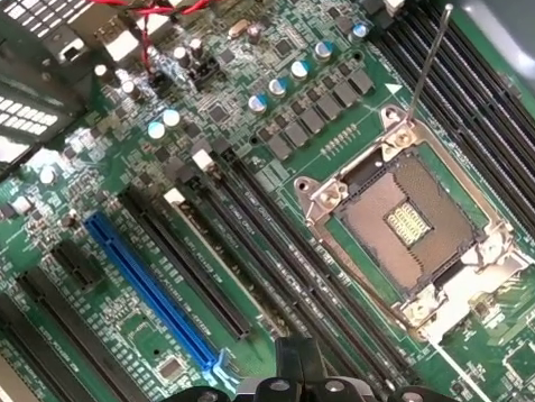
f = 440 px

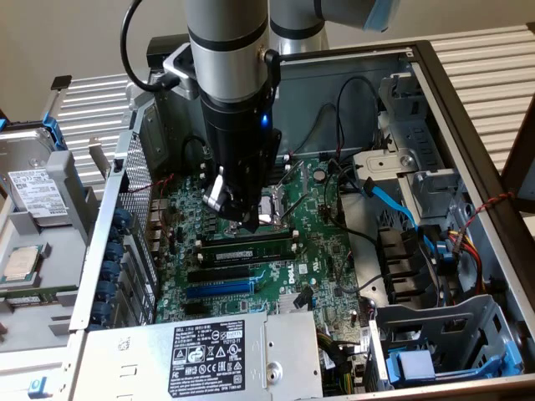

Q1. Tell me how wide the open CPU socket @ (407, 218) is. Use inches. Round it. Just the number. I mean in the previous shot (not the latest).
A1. 4

